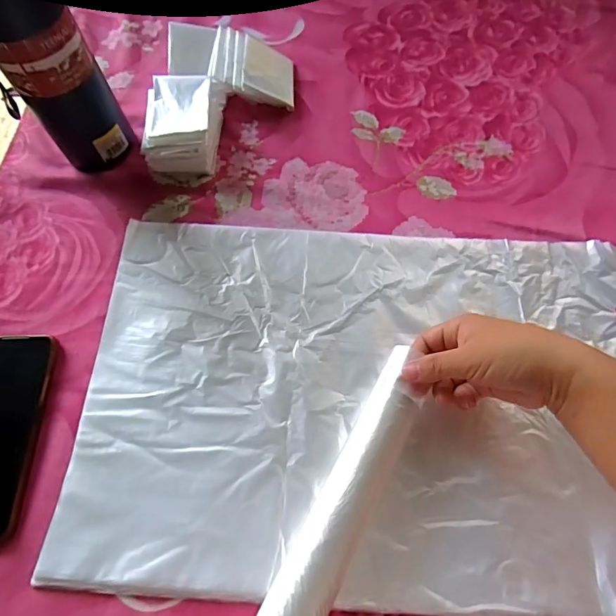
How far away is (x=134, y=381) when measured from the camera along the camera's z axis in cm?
36.0

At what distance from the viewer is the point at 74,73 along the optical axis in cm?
37.4

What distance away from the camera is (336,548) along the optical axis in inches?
10.94

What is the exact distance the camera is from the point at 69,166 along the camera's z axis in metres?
0.472

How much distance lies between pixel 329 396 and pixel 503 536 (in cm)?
16.3

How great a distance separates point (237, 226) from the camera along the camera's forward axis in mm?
421

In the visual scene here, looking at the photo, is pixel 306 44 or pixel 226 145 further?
pixel 306 44

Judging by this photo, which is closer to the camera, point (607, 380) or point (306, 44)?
point (607, 380)

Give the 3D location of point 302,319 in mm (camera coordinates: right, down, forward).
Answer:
(-5, 10, 380)

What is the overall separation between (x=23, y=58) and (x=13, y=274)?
0.635 feet

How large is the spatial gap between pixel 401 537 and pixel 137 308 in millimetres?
291

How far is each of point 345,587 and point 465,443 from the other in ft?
0.455

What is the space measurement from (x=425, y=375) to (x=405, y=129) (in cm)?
30.2

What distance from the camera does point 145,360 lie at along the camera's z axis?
36.9 centimetres

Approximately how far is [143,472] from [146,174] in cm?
30.4

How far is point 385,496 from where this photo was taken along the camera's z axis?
319 mm

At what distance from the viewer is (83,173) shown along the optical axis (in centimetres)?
46.1

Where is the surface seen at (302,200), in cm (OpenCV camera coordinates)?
(-0.6, -11.2, 43.7)

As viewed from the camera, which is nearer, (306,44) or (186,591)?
(186,591)

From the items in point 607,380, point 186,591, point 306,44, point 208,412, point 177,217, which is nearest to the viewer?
point 607,380

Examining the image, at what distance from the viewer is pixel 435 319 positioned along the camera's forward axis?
1.226 feet

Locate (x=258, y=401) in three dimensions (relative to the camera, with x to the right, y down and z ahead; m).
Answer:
(-0.041, 0.078, 0.353)

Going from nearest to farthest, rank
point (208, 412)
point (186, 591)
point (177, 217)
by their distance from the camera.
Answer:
point (186, 591), point (208, 412), point (177, 217)
